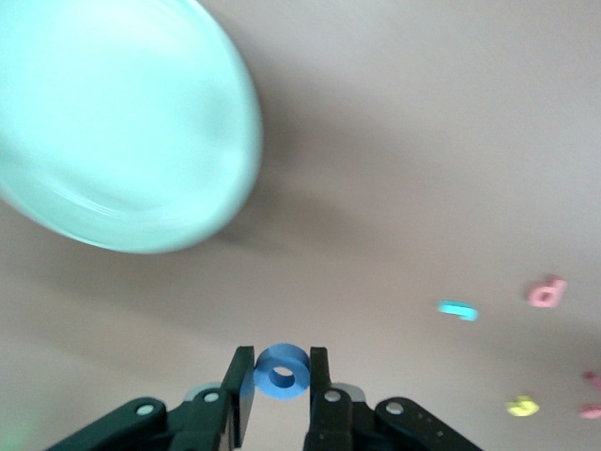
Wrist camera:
Which one is more distant from the lens: the spot at pixel 353,400 or the spot at pixel 95,353?
The spot at pixel 95,353

Please tell me the depth of the spot at pixel 359,341 as seen from the camera. Answer in centimetres.
37.2 cm

is the spot at pixel 228,152 nearer to camera compared to the spot at pixel 64,272
(yes/no)
Yes

depth of the spot at pixel 360,266
Answer in centimetres.
32.9 cm

What's the distance to the spot at pixel 572,167 from the camera position? Answer in centimetres.
28.8 cm

I need the actual distance from the spot at pixel 572,167 to the spot at pixel 95,353, not the on-screen one. Answer in centimetres.
47.5 cm

